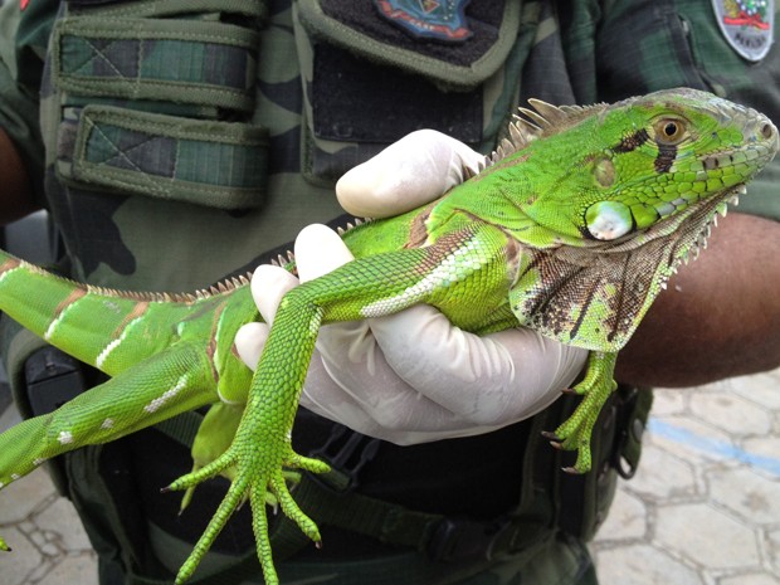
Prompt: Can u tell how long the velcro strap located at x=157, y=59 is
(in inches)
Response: 3.1 inches

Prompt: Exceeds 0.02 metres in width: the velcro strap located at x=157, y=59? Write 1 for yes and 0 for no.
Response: 1

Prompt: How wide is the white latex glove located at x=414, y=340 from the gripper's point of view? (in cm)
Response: 9.8 centimetres

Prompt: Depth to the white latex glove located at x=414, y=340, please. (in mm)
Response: 362 millimetres

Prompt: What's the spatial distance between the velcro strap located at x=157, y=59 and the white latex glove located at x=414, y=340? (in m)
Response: 0.162 metres

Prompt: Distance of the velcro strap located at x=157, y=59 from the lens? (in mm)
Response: 435 millimetres

